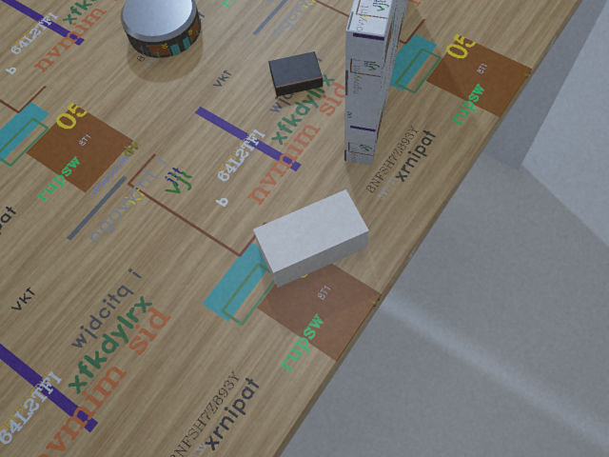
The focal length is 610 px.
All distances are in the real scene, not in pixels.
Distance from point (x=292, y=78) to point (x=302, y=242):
0.202 m
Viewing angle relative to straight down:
25°
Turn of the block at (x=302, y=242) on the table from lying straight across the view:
24°
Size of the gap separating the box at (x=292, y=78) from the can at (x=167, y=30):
0.094 m
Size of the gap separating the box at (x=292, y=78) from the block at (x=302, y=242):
0.148 m
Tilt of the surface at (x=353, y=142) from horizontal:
90°
